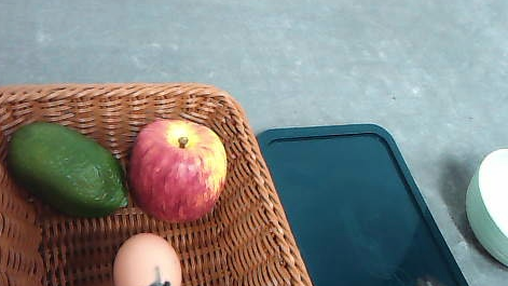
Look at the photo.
Input: In a list sorted by decreasing x-coordinate, would an object exactly at the image centre come after or before the green fruit @ (62, 165)?
Output: Before.
Input: If a robot asked for the item further left, in the camera's view, chose wrongly, which did it take, the red-yellow apple @ (177, 177) or the green fruit @ (62, 165)?
Output: The red-yellow apple.
